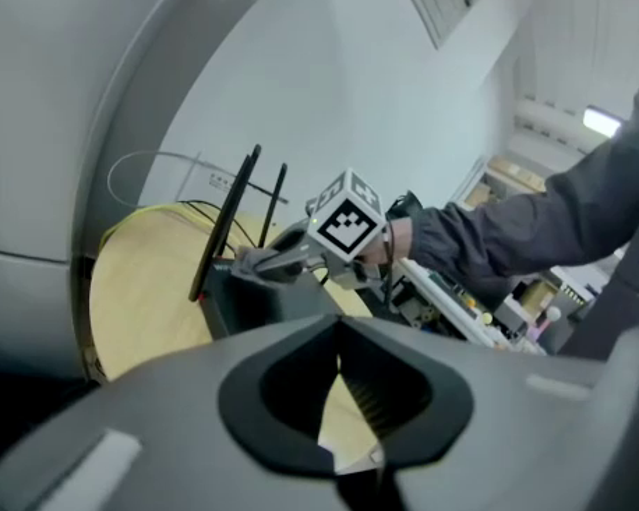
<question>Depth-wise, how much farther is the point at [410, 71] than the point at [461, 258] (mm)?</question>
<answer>~259 mm</answer>
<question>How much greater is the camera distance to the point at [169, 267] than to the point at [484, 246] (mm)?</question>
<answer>~47 mm</answer>
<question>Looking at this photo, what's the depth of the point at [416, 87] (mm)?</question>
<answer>~571 mm</answer>
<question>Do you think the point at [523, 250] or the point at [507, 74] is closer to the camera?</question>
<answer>the point at [523, 250]</answer>
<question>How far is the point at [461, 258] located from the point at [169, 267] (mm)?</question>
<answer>~427 mm</answer>
